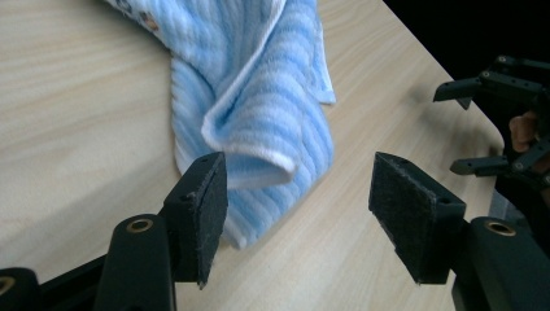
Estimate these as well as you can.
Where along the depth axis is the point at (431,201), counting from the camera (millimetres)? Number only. 70
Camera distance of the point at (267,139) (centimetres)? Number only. 11.5
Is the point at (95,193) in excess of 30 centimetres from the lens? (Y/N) N
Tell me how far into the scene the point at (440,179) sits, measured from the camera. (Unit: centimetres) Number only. 28.1
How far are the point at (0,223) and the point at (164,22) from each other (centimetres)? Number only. 12.7
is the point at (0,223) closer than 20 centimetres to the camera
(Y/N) Y
